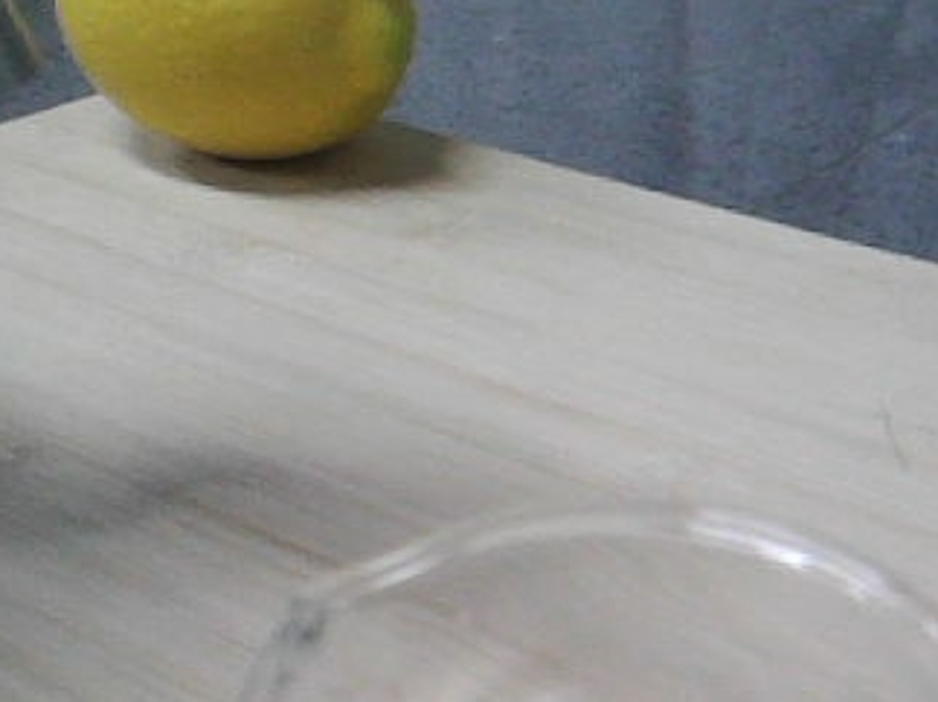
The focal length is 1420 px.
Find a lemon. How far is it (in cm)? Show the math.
Position in the image: (239, 10)
Edges: (59, 18), (413, 18)
Span in pixels = 413 - 59 = 354 px
Real span ≈ 7.9 cm
Depth = focal length · real span / span in pixels = 1420 · 7.9 / 354 = 31.7 cm
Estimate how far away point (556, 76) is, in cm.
47.1
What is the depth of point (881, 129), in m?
0.435
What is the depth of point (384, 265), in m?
0.294
